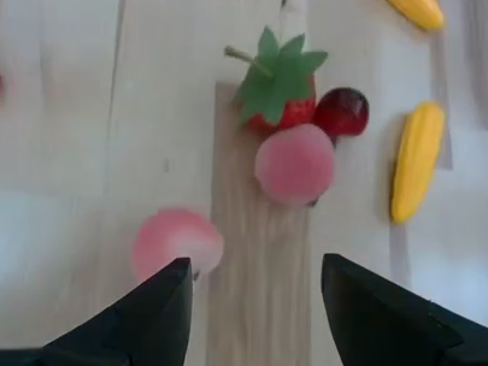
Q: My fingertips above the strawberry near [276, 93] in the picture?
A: No.
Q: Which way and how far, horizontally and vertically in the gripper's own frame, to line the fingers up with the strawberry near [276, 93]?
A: Right by 1 cm, up by 4 cm.
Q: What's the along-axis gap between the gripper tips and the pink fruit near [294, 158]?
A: 5 cm.
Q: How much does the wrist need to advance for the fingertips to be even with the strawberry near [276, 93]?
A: 6 cm.
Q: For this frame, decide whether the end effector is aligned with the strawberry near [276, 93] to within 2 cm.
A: No.
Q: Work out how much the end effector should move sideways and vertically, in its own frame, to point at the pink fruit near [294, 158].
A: Right by 2 cm, up by 2 cm.
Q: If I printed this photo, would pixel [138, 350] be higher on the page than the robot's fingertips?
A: No.
